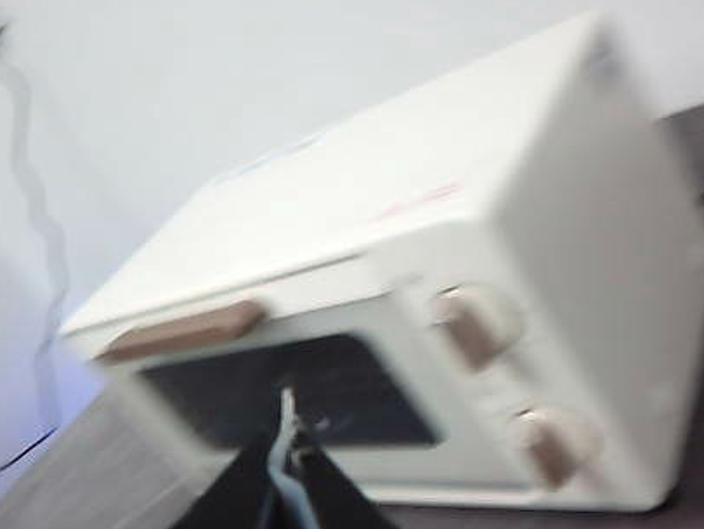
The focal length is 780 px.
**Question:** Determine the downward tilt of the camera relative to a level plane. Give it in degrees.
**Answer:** 21°

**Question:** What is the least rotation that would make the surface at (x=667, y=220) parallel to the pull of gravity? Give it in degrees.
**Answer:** 1°

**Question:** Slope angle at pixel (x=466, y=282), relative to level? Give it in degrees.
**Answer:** 84°

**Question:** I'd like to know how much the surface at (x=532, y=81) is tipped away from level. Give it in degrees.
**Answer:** 2°

